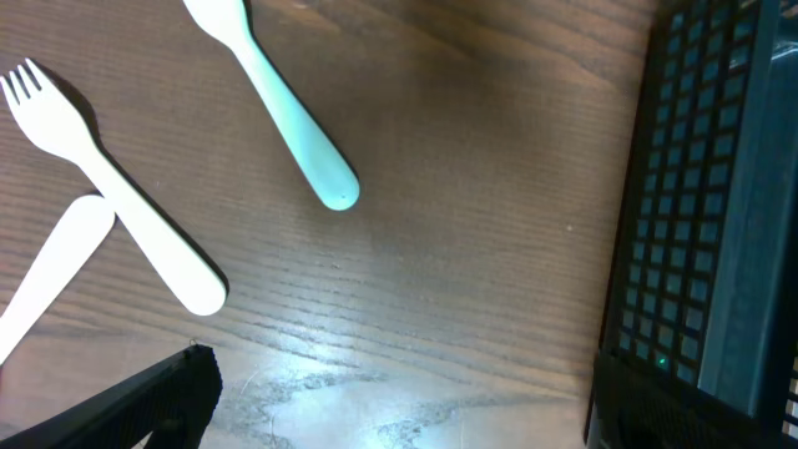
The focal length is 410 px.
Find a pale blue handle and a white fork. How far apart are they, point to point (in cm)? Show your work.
Pale blue handle: at (326, 168), depth ≈ 21.7 cm
White fork: at (51, 122), depth ≈ 20.2 cm
Offset in the image plane ≈ 13.8 cm
Depth offset = 21.7 - 20.2 = 1.5 cm
Distance = √(offset in the image plane² + depth offset²) = √(13.8² + 1.5²) = 13.9 cm
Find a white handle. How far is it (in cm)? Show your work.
Location: (84, 225)
Opposite edges: (32, 265), (62, 289)
Size in the image = √((62 - 32)² + (289 - 265)²) = 38 px
Real size ≈ 1.9 cm
Depth = focal length · real size / size in the image = 410 · 1.9 / 38 = 20.5 cm
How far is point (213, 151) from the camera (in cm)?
21.7
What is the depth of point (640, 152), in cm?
22.6
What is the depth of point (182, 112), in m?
0.214
